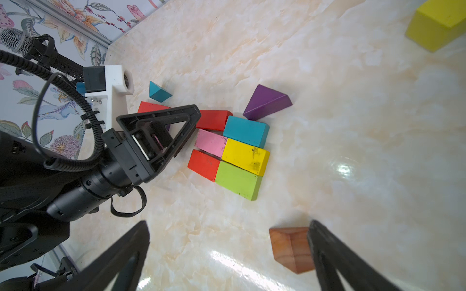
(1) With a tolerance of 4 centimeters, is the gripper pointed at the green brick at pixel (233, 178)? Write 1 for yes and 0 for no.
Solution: 0
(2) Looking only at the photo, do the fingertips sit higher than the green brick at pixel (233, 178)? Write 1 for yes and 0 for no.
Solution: 0
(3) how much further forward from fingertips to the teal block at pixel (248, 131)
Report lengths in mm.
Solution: 139
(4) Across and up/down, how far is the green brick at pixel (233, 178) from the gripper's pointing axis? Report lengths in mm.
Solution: 7 right, 51 down
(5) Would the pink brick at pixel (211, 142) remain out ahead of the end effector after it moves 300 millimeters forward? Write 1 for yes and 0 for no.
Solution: 0
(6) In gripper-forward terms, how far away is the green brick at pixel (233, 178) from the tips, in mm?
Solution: 109
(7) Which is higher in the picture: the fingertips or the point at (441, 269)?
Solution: the fingertips
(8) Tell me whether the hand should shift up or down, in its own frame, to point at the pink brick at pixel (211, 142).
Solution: down
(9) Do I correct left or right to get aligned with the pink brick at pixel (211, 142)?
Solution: left
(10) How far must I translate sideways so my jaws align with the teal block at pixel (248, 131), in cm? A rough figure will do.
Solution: 3 right
